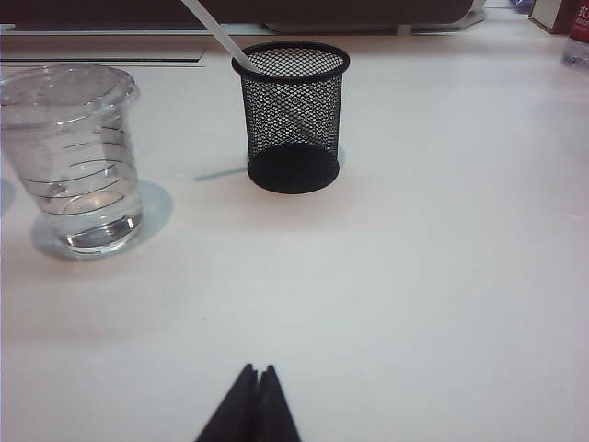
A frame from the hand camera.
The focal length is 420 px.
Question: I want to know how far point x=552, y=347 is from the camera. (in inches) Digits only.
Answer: 9

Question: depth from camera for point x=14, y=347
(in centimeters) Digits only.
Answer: 24

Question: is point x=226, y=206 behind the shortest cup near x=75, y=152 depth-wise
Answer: yes

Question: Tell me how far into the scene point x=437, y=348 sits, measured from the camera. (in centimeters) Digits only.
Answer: 24

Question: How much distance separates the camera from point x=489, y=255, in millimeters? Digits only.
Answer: 297

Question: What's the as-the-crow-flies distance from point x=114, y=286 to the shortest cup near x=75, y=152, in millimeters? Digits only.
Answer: 88

